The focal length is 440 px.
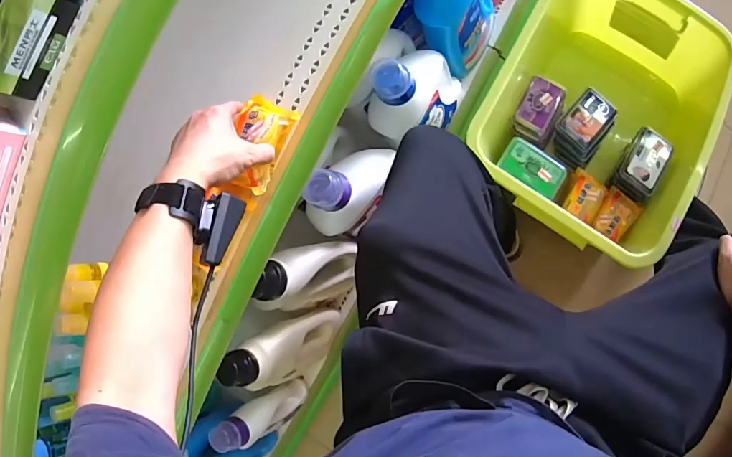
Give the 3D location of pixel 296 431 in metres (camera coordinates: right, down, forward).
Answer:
(-0.148, 0.439, 0.876)

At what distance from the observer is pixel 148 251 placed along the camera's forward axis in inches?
12.66

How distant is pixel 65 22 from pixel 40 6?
26 mm

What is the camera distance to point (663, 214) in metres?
0.655

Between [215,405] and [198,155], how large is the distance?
701 mm

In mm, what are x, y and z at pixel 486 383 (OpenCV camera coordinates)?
(113, 140, 376)

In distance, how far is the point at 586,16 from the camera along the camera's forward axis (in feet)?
2.581

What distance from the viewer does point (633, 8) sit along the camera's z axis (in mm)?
673

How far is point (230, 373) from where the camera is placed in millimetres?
610

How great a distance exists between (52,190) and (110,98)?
0.228 feet

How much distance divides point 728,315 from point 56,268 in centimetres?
64.0

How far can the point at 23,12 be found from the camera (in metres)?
0.196

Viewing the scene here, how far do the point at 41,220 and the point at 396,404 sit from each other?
1.092ft

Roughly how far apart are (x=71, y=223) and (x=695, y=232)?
830mm

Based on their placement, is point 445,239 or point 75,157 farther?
point 445,239

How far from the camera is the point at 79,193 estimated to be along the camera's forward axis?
0.239 m

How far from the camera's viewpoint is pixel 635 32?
0.733 m

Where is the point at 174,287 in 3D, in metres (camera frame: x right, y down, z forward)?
(-0.156, 0.047, 0.336)

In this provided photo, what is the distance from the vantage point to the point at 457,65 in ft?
2.447
